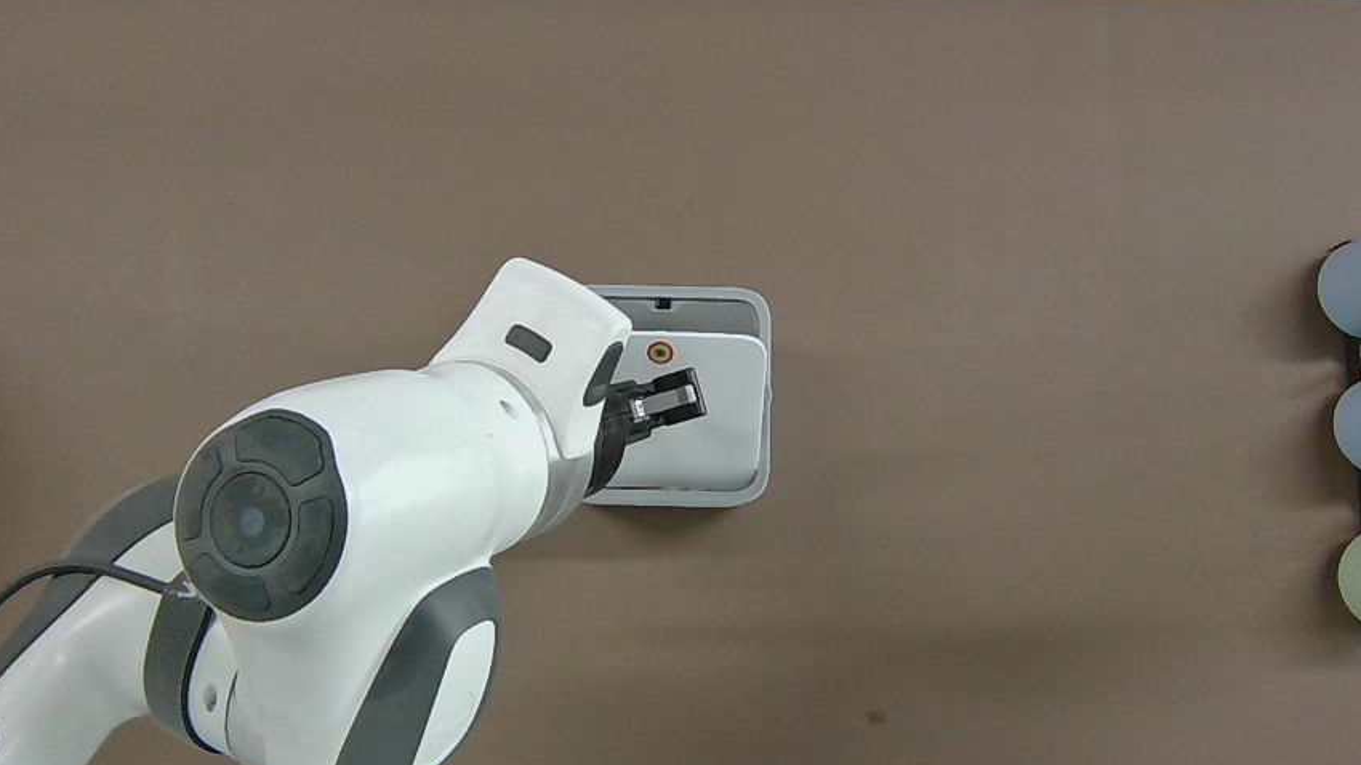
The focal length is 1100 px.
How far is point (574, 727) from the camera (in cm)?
84.8
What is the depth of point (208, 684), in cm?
43.6
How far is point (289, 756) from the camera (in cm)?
42.8
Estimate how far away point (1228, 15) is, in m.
0.931
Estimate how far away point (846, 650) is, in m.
0.857
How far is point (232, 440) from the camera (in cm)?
38.7
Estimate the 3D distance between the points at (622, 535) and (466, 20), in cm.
45.3
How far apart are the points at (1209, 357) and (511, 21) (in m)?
0.641
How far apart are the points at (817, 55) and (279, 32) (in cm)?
45.4
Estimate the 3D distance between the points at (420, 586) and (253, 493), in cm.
7.4
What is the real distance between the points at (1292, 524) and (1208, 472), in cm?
7.5
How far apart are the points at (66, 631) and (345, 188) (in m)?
0.536
